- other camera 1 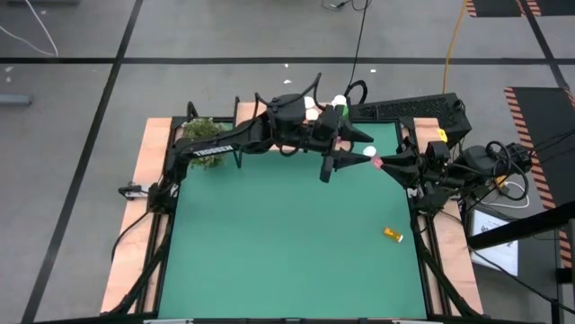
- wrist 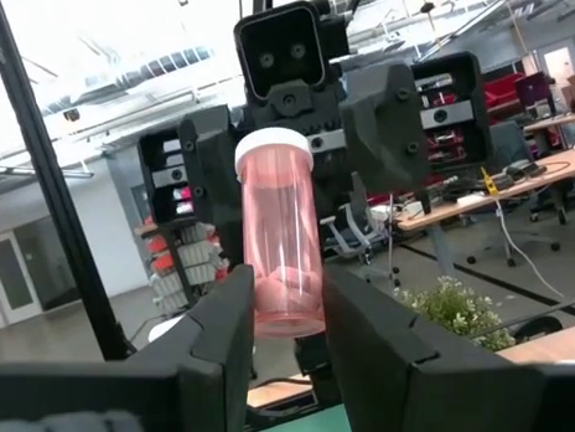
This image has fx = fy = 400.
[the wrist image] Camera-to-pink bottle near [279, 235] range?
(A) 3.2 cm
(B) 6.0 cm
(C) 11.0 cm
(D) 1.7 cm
(C)
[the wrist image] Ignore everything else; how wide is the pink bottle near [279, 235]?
2.1 cm
